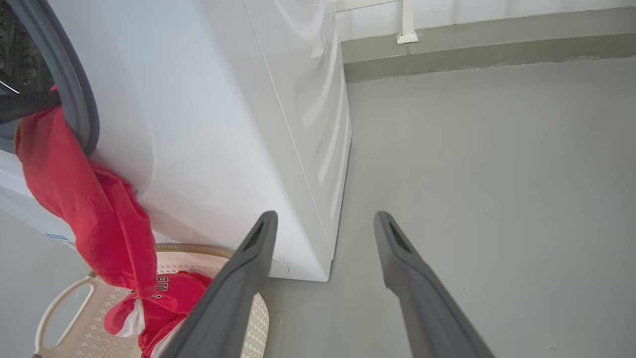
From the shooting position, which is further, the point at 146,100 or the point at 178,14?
the point at 146,100

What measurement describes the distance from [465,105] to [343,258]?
1.776 ft

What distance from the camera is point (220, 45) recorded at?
14.4cm

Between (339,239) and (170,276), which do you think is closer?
(170,276)

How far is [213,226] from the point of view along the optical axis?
0.315 metres

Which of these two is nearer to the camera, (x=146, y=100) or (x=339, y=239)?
(x=146, y=100)

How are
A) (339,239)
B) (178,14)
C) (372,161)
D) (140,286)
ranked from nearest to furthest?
(178,14) → (140,286) → (339,239) → (372,161)

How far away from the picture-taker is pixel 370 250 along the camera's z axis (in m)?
0.440

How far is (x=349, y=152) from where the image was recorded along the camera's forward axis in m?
0.629

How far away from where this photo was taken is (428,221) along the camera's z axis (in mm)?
454

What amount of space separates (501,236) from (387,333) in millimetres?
251

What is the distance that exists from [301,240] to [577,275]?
0.410 meters

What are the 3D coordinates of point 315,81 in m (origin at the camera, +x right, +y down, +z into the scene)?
(-0.002, -0.132, 0.328)

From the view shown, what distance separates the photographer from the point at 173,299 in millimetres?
326

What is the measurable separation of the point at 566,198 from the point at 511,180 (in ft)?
0.290

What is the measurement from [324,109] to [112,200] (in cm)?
29.7

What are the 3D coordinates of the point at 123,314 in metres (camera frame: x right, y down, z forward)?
(-0.259, 0.181, 0.315)

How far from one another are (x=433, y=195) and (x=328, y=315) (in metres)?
0.303

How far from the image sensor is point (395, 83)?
0.808 m

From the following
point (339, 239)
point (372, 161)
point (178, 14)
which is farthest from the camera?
point (372, 161)

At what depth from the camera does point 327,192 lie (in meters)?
0.389

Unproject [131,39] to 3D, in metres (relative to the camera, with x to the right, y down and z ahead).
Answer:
(-0.113, -0.086, 0.143)

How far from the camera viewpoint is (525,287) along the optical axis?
1.139 ft
